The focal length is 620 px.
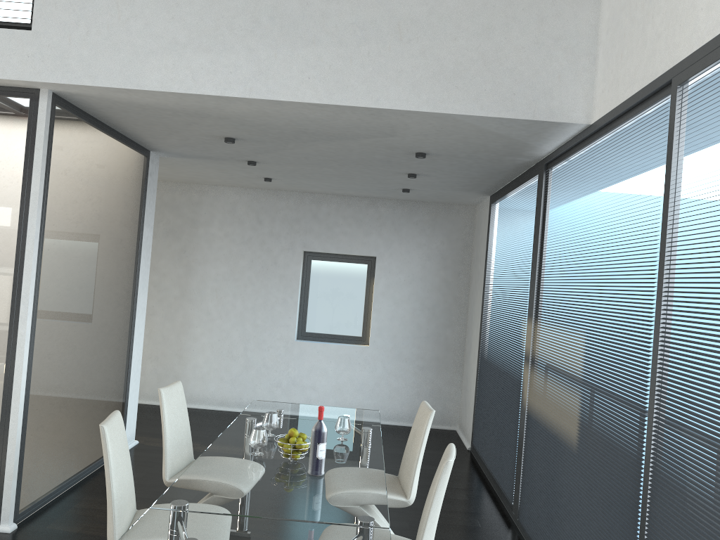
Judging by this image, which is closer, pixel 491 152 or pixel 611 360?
pixel 611 360

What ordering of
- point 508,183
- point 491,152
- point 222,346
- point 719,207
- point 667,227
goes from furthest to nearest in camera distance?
1. point 222,346
2. point 508,183
3. point 491,152
4. point 667,227
5. point 719,207

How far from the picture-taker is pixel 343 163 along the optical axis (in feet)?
17.9

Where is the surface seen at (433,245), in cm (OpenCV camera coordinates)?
(89, -30, 753)

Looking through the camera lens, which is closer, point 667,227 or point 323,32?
point 667,227

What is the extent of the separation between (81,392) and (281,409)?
5.07ft

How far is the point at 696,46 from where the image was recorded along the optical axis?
2.47 m

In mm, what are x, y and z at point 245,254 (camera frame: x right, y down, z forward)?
(-1393, -192, 7558)

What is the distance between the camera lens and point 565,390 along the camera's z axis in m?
3.71

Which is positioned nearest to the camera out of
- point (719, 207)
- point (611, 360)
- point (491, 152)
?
point (719, 207)

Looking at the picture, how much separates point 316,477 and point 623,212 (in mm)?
1994

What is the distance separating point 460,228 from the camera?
24.7 feet

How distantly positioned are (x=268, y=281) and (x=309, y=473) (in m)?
4.73

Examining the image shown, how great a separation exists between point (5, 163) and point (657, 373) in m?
3.79

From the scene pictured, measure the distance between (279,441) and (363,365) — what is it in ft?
14.4

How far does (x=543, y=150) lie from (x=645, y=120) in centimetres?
148

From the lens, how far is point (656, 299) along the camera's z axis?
264 cm

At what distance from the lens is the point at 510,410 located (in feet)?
16.4

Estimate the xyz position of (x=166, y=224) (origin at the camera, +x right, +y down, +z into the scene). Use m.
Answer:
(-2.35, -0.55, 7.58)

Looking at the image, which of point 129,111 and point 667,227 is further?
point 129,111

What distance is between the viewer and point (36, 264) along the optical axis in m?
3.86

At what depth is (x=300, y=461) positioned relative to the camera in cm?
319

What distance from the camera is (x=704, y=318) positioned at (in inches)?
88.4
